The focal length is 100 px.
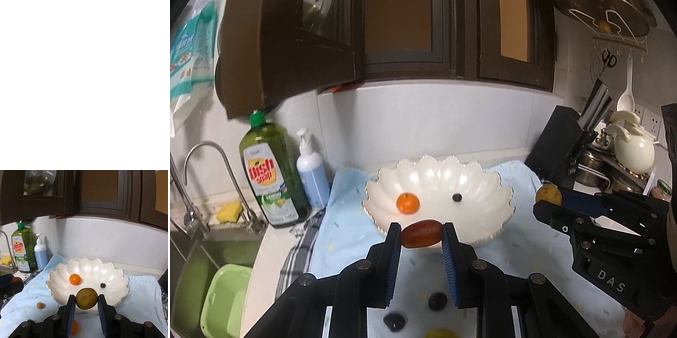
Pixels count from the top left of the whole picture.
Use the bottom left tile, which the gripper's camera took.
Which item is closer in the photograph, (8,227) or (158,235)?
(158,235)

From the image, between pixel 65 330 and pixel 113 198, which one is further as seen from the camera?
pixel 113 198

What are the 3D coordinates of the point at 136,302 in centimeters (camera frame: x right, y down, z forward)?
(19.2, 16.8, 30.9)

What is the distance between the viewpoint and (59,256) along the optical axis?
0.499 meters

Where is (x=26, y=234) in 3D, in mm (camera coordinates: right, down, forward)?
(-257, -98, 406)

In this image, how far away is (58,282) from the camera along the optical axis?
37.1cm

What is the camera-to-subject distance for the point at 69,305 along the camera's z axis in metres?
0.088

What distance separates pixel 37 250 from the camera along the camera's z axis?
1.460 ft

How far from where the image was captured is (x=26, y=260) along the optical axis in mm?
436

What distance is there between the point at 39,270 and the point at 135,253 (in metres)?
0.474

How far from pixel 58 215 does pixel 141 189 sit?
1.414ft

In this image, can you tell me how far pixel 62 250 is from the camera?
1.655 feet

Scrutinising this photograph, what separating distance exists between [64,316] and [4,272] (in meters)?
0.660

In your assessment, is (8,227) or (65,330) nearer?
(65,330)

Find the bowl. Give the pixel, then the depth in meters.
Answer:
(112, 275), 0.406 meters

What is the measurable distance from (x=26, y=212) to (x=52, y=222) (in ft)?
0.702

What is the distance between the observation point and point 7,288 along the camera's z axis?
0.342 feet

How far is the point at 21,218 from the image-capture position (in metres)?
0.235
